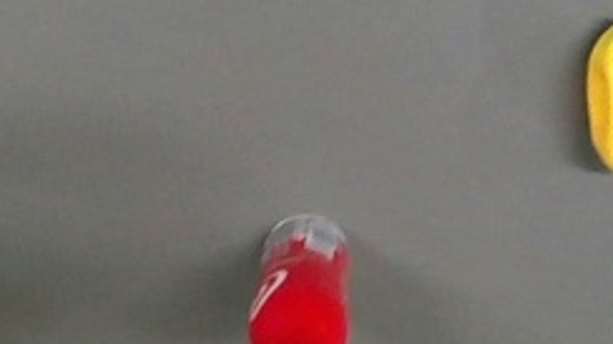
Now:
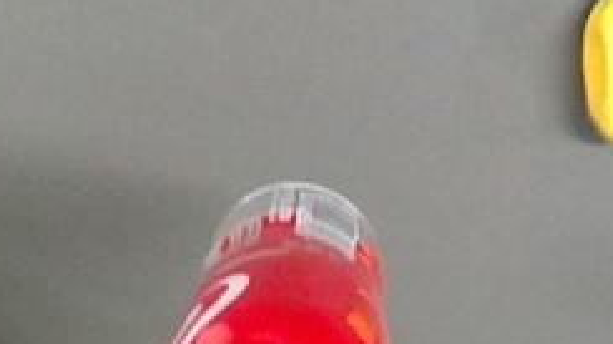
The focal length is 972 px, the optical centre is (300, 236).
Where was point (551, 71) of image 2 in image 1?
[556, 102]
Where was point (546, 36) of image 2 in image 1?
[551, 68]
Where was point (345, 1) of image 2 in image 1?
[353, 34]
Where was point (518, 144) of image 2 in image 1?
[523, 172]
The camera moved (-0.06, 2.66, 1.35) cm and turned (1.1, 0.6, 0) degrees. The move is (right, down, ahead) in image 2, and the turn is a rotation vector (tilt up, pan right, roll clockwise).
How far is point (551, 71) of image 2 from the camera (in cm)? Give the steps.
In image 1: (556, 102)
Lens distortion: small
With the camera's turn undone = (556, 102) rotated by (-1.1, -0.6, 0) degrees = (545, 121)
Shift in y = 121 - 71 = 50 px
Pixels from centre = 121 - 236 = -115 px
Depth = (focal length · move down - pixels from centre · move ahead) / shift = (972 · 2.66 - (-115) · 1.35) / 50 = (2585.52 - (-155.25)) / 50 = 2740.77 / 50 = 54.8 cm
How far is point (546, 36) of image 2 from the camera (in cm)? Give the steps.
In image 1: (551, 68)
Lens distortion: small
With the camera's turn undone = (551, 68) rotated by (-1.1, -0.6, 0) degrees = (539, 88)
Shift in y = 88 - 36 = 52 px
Pixels from centre = 88 - 236 = -148 px
Depth = (focal length · move down - pixels from centre · move ahead) / shift = (972 · 2.66 - (-148) · 1.35) / 52 = (2585.52 - (-199.8)) / 52 = 2785.32 / 52 = 53.6 cm
